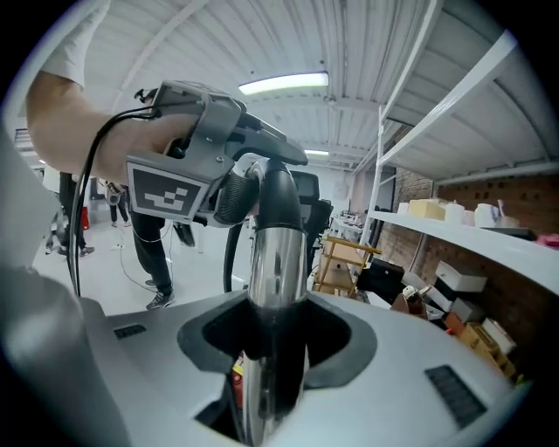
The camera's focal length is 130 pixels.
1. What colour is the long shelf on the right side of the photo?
The long shelf is white.
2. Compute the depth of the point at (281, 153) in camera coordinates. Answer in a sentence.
In camera coordinates, the point at (281, 153) has a depth of 13.7 cm.
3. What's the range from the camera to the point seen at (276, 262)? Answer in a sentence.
The point seen at (276, 262) lies at roughly 7.6 cm from the camera.
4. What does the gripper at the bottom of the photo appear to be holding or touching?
A shiny metal cylinder with a black top
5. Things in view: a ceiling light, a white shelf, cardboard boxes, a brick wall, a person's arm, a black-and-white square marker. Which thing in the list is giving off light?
Light
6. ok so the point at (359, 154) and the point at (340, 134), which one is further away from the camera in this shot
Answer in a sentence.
Measured from the camera, the farther of the point at (359, 154) and the point at (340, 134) is the point at (359, 154).
